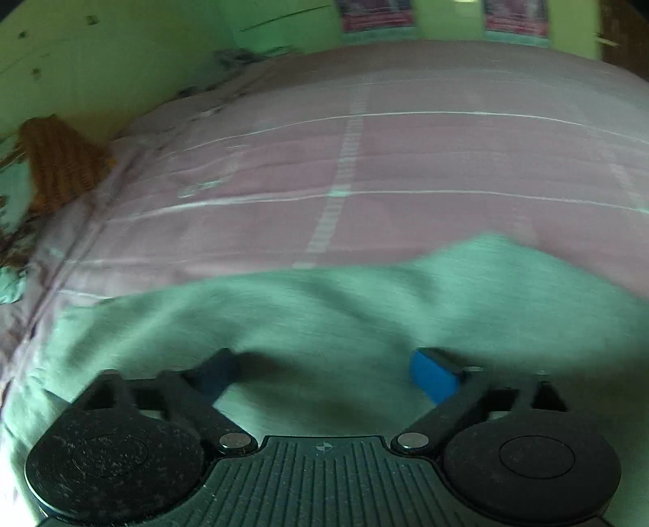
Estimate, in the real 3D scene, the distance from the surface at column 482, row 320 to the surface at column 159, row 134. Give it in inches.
about 27 in
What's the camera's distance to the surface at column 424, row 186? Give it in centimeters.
about 24 cm
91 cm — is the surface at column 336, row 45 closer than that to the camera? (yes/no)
no
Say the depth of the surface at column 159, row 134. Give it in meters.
about 0.53 m
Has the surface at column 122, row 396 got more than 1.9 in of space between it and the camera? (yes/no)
yes
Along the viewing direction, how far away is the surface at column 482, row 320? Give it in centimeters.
about 14 cm
